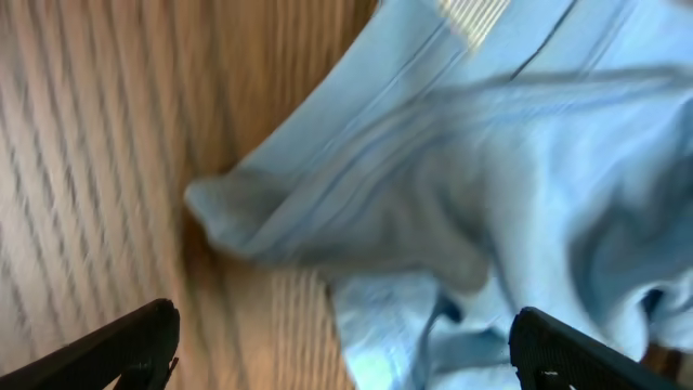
nearer the camera? the spot at pixel (173, 251) or the spot at pixel (625, 204)
Answer:
The spot at pixel (173, 251).
Give me the depth of the spot at pixel (514, 18).
Answer:
0.108 m.
is the camera less than 0.3 m away from the spot at pixel (419, 287)
Return a boolean.
Answer:
True
